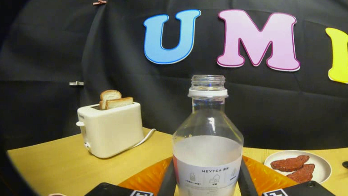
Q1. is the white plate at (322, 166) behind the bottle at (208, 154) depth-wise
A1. Yes.

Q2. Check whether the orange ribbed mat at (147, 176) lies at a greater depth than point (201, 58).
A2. No.

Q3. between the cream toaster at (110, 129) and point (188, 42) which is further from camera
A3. point (188, 42)

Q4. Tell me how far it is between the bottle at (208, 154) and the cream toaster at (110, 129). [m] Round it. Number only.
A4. 0.37

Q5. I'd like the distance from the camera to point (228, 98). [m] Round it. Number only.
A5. 0.55

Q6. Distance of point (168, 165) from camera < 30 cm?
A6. Yes.

